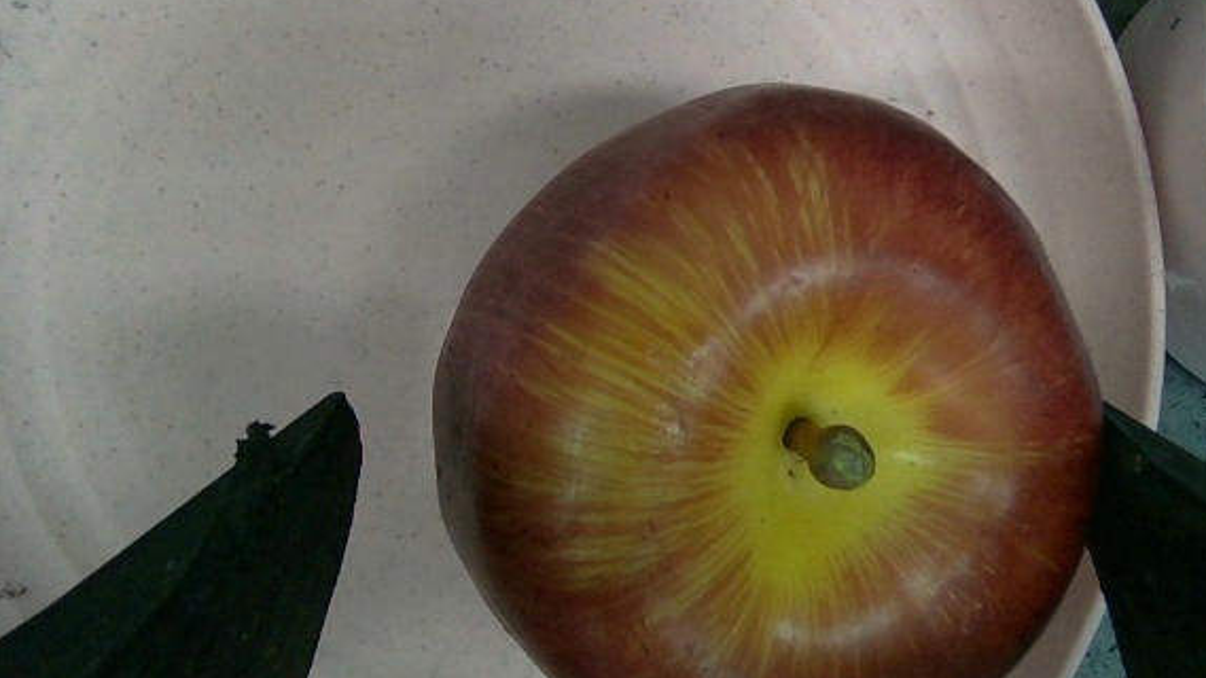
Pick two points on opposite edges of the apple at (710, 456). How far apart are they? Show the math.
True size: about 7.0 cm
Edges: (465, 564), (1064, 301)
Size in pixels = sqrt((1064 - 465)^2 + (564 - 301)^2) = 654 px
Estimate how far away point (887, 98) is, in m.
0.166
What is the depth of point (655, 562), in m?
0.079
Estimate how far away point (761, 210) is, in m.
0.083
